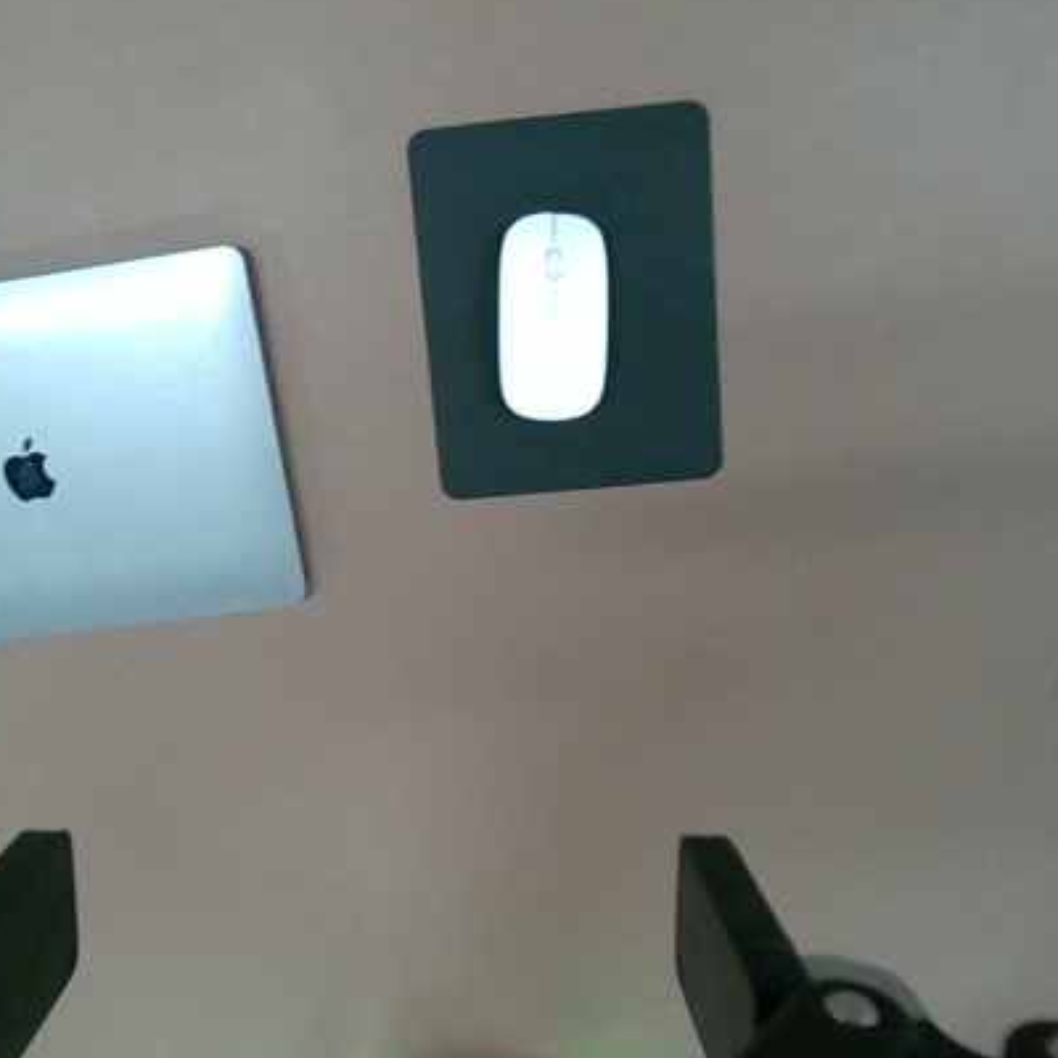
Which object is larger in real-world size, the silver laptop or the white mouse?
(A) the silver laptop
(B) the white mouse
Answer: A
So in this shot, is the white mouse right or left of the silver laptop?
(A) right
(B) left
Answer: A
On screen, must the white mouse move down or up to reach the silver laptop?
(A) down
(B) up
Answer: A
